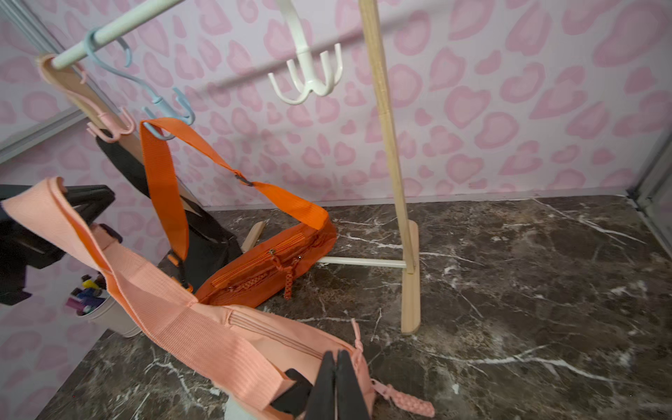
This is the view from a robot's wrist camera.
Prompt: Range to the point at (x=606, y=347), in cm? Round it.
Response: Looks like 30 cm.

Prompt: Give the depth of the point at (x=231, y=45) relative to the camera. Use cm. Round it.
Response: The point at (x=231, y=45) sits about 48 cm away.

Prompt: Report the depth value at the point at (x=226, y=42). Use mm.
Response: Roughly 477 mm from the viewpoint.

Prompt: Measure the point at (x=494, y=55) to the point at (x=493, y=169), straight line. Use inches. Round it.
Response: My estimate is 8 in.

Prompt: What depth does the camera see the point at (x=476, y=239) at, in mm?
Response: Maybe 457 mm.

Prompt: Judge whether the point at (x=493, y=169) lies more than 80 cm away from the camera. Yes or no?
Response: No

